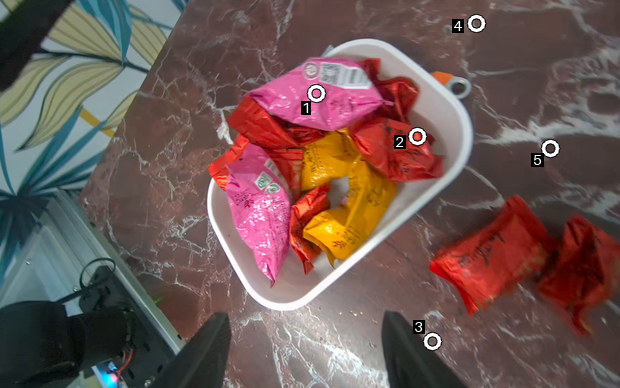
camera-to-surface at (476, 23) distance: 26.3 centimeters
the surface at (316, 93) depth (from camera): 20.6 centimeters
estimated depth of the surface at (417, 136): 21.2 centimeters
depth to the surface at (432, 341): 23.1 centimeters
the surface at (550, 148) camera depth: 22.6 centimeters
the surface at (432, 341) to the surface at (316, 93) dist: 24.1 centimeters
